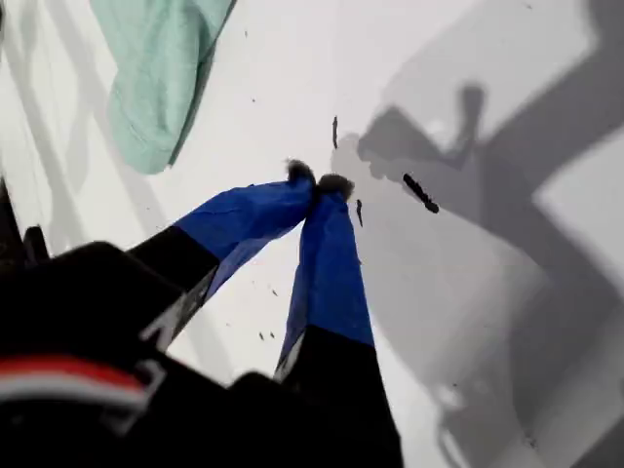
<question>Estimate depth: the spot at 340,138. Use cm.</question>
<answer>19.3</answer>
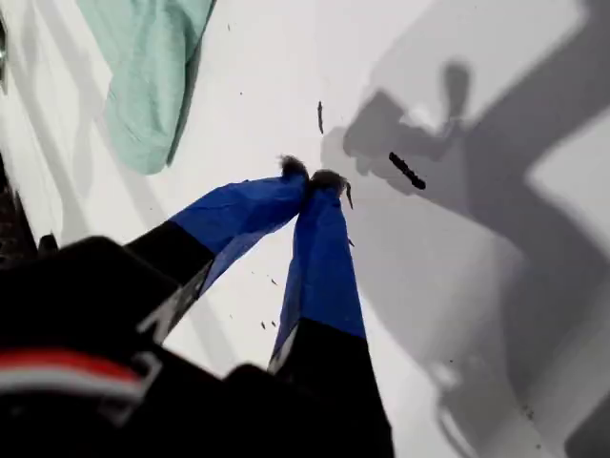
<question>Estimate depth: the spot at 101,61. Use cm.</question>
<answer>34.6</answer>
